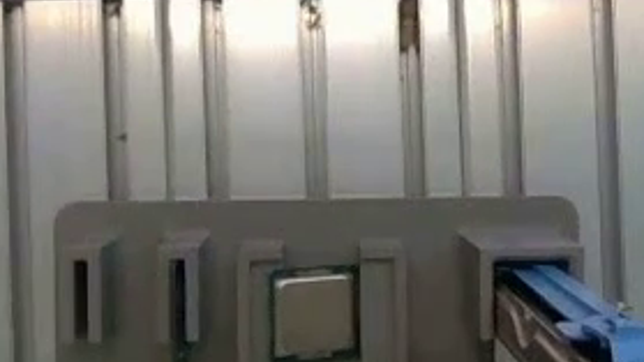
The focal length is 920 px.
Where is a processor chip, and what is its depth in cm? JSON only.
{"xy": [310, 319], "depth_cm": 35.2}
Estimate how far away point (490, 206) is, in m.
0.37
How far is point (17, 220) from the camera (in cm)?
36.8
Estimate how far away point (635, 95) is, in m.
0.38
